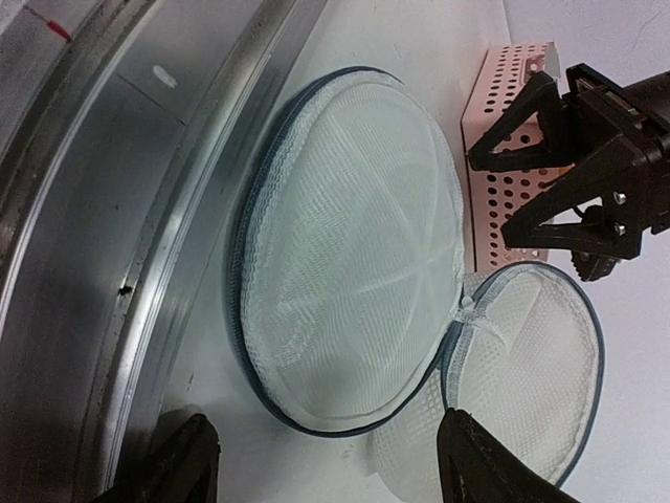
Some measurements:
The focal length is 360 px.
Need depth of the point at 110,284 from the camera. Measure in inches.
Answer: Estimated at 2.4 in.
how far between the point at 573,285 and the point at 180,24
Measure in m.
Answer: Looks like 0.259 m.
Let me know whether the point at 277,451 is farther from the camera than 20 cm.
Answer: No.
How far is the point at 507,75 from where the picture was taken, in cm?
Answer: Estimated at 27.7 cm.
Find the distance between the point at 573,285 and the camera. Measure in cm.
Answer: About 20.9 cm.
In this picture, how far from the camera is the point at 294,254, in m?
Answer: Estimated at 0.102 m.
